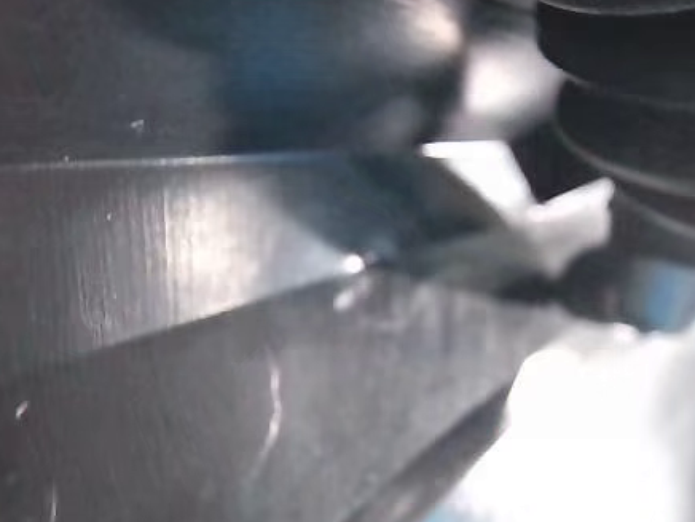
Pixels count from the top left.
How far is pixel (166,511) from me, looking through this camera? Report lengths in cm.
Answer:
Around 8.2 cm
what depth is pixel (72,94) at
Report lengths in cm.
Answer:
Around 9.2 cm
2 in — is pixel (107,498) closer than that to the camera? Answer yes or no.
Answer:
No
